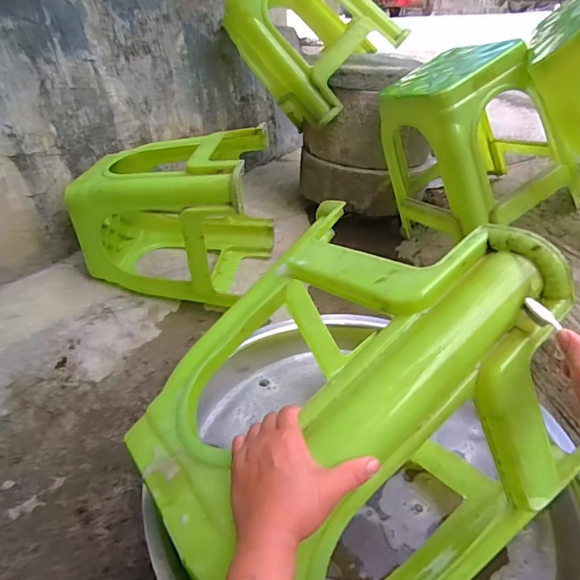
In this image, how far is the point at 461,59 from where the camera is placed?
3.922 ft

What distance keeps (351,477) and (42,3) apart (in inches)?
48.61

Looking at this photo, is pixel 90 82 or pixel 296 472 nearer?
pixel 296 472

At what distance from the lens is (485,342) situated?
486 millimetres

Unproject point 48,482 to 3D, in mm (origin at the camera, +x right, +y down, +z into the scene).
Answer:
(-424, 334, 787)

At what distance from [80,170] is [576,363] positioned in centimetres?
124.5

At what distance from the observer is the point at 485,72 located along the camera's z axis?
3.602 feet

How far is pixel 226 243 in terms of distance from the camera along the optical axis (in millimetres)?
1438

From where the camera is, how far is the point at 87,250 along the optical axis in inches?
45.12

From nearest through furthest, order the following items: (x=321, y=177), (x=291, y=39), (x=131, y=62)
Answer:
(x=131, y=62) < (x=321, y=177) < (x=291, y=39)

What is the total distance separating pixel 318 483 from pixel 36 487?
2.002ft

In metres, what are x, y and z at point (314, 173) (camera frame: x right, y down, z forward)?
(0.085, -0.419, 1.596)

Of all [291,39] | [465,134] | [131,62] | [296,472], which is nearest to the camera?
[296,472]

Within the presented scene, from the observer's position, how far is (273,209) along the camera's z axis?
166.3cm

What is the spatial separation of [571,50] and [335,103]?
0.629 meters

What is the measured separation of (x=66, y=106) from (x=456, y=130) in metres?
1.004

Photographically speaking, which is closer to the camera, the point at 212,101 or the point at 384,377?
the point at 384,377

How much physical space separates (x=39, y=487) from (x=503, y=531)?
71.3 cm

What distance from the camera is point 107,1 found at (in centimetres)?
115.1

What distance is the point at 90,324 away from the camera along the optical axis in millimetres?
1098

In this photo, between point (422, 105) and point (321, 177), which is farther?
point (321, 177)

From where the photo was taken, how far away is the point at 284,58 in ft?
4.402

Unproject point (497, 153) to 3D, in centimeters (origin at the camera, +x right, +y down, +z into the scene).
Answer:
(68.8, -45.9, 153.0)
